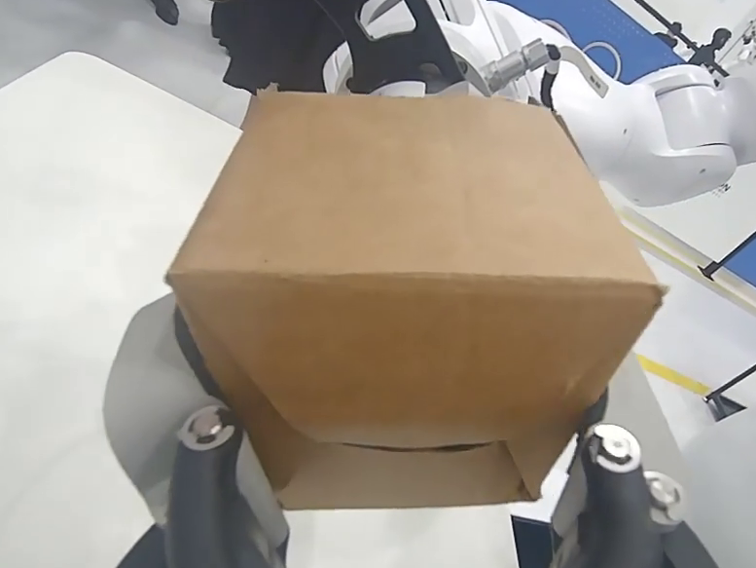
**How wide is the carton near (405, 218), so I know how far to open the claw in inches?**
3.0 inches.

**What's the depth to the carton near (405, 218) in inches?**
3.1 inches.

